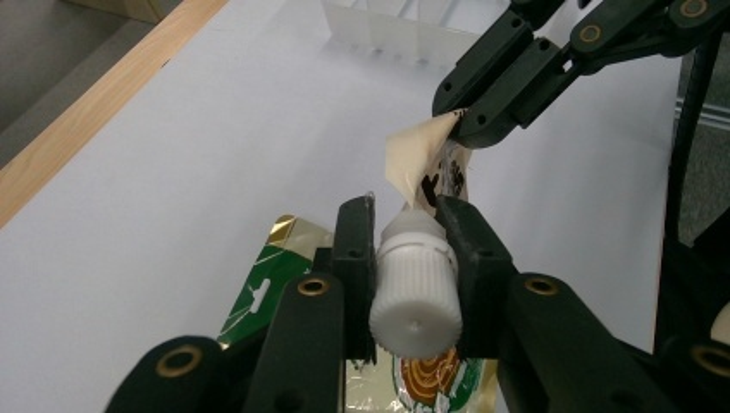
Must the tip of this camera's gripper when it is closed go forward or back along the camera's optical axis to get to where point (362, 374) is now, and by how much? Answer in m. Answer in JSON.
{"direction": "forward", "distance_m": 0.117}

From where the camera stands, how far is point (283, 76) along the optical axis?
0.387m

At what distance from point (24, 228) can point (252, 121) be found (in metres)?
0.215

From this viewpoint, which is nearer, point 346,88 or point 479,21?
point 346,88

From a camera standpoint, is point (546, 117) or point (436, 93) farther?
point (546, 117)

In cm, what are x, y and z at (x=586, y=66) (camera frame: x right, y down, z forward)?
(6.8, -4.4, 11.5)

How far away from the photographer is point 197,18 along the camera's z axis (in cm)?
48.3

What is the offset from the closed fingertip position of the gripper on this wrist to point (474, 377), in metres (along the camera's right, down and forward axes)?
(0.057, 0.097, 0.114)

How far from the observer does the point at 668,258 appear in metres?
0.291

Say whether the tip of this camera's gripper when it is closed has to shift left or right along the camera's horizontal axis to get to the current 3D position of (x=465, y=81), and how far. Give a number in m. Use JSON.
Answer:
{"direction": "right", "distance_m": 0.026}

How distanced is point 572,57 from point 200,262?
0.909ft

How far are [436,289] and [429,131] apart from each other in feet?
0.156

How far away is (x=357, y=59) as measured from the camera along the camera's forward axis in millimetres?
390

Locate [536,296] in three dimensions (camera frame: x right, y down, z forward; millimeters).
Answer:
(31, 16, 67)

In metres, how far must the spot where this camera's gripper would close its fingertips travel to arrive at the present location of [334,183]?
0.209

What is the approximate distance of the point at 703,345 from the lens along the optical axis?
0.198 feet

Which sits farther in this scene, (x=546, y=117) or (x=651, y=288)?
(x=546, y=117)

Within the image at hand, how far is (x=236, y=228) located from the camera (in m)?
0.304

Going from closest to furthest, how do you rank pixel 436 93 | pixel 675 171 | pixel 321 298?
1. pixel 321 298
2. pixel 436 93
3. pixel 675 171

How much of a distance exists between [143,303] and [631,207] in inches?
14.90

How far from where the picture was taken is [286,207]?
1.017ft

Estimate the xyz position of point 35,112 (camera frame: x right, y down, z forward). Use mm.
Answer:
(-1137, -324, 1276)

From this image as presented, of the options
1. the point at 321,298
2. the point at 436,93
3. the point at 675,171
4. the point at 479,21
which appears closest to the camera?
the point at 321,298

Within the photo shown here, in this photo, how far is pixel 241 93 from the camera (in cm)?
38.0

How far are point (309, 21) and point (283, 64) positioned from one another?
73 millimetres

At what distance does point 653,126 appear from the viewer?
32.1cm
